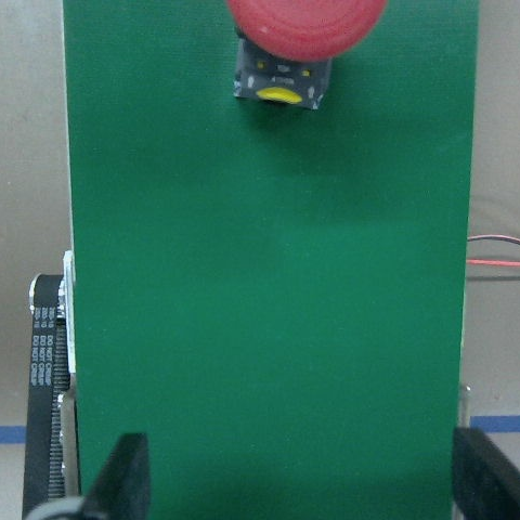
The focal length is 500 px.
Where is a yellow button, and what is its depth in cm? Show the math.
Pixel: (281, 94)
Endpoints: (258, 91), (301, 97)
Size in the image = √((301 - 258)² + (97 - 91)²) = 43 px
True size ≈ 1.4 cm
Distance from the camera = focal length · true size / size in the image = 500 · 1.4 / 43 = 16.3 cm
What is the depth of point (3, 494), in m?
0.27
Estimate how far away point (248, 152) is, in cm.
18.2
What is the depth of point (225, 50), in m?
0.18
